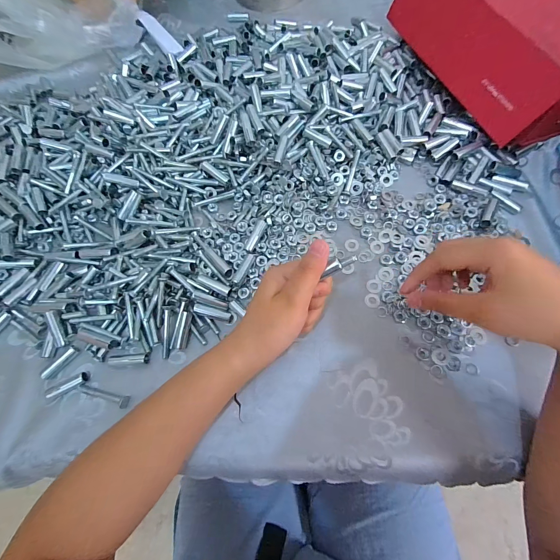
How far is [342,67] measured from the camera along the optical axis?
44.1 centimetres

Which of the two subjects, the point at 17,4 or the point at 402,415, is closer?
the point at 402,415

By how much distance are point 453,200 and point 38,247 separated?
0.52 meters

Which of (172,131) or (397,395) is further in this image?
(172,131)

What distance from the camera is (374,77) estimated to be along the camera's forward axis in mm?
415

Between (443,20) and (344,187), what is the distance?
272 millimetres

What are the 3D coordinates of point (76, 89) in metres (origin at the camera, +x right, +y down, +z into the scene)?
(-0.331, -0.311, 0.475)

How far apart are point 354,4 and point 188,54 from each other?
31.6 cm

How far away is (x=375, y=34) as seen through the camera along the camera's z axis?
1.539ft

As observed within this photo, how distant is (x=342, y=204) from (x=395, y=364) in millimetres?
197

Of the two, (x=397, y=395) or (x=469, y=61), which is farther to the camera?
(x=469, y=61)

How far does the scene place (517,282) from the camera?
19.3 centimetres

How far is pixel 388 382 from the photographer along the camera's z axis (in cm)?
28.6

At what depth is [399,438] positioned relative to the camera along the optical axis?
10.56 inches

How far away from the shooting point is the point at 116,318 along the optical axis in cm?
32.2

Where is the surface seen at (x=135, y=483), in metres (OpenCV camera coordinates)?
(-0.115, 0.161, 0.231)

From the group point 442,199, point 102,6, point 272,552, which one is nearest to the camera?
point 442,199

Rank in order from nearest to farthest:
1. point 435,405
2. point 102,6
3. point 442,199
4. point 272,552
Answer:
point 435,405 < point 442,199 < point 272,552 < point 102,6

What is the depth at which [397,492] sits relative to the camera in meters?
0.40

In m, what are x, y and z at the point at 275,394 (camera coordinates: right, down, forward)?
(-0.004, 0.113, 0.288)

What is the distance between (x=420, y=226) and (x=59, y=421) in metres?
0.44

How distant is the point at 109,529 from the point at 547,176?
1.911 ft

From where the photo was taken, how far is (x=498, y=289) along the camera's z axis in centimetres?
20.0
